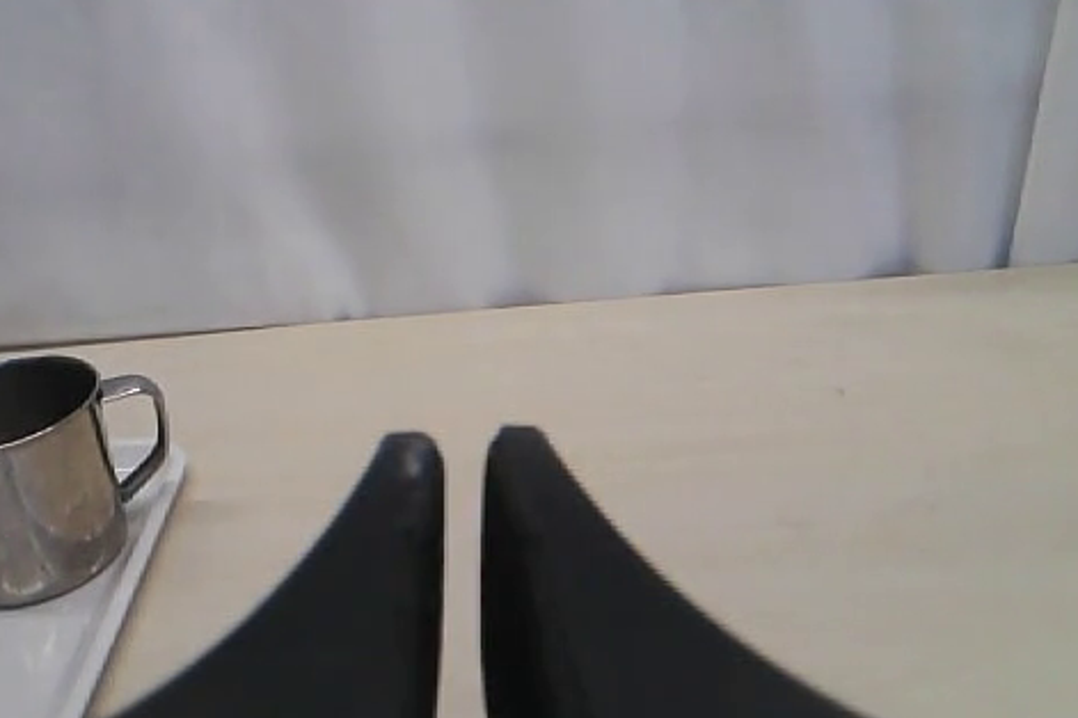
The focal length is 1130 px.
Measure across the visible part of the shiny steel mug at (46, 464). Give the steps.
Real size ~ 10.7 cm
Endpoints: (5, 359), (90, 576)
Size in the image = sqrt((90 - 5)**2 + (576 - 359)**2) = 233 px
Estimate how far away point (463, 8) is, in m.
0.641
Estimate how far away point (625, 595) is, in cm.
8.2
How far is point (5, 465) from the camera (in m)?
0.450
